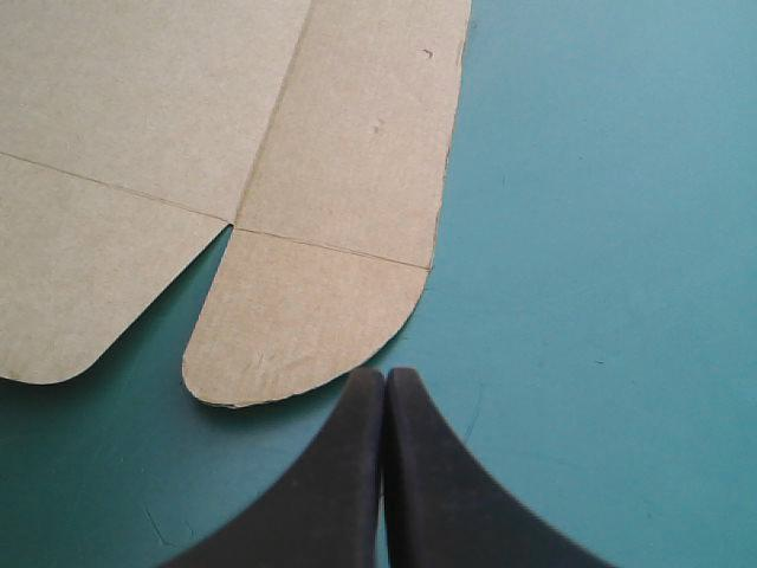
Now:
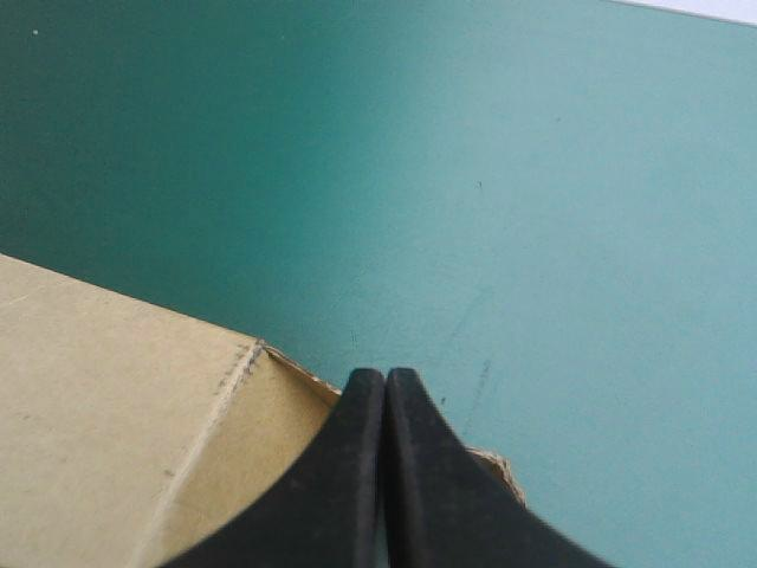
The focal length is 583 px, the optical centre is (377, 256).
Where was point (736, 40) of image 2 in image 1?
out of view
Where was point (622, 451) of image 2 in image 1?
[620, 81]
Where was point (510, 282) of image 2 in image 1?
out of view
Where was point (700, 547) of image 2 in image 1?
[710, 150]
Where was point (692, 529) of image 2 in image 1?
[698, 137]
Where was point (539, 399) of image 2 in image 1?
[533, 44]
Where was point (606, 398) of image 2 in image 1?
[596, 44]
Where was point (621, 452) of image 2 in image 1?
[619, 82]
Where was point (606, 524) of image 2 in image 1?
[616, 134]
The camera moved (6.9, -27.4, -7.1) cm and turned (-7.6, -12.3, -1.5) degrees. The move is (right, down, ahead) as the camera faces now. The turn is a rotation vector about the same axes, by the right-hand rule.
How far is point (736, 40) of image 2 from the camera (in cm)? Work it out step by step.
Same point in image 1: out of view, so can't triangulate
Depth ≈ 49.6 cm
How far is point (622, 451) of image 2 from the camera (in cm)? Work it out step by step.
Same point in image 1: (620, 81)
Lens distortion: small
With the camera's turn undone = (620, 81) rotated by (7.6, 12.3, 1.5) degrees = (810, -28)
Disparity in y = -28 − 451 = -479 px
Pixels from centre = -28 − 256 = -284 px
Depth = (focal length × move down − pixels from centre × move ahead) / disparity = (583 × (-27.4) − (-284) × (-7.1)) / (-479) = (-15974.2 − 2016.4) / (-479) = -17990.6 / (-479) = 37.6 cm
